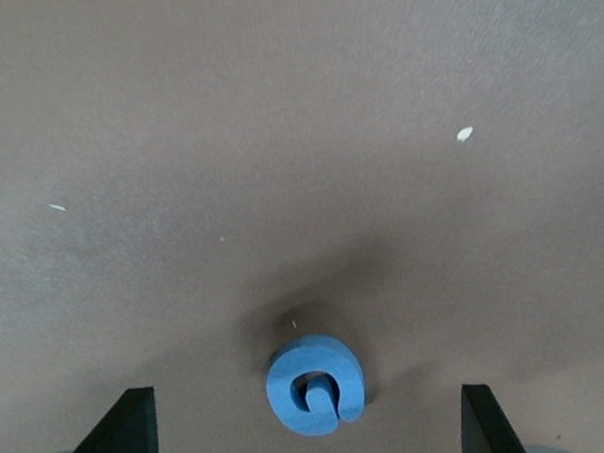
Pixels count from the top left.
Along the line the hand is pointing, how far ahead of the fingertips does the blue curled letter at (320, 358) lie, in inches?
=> About 0.4 in, forward only.
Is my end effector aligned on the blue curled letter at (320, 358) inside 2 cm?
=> Yes.
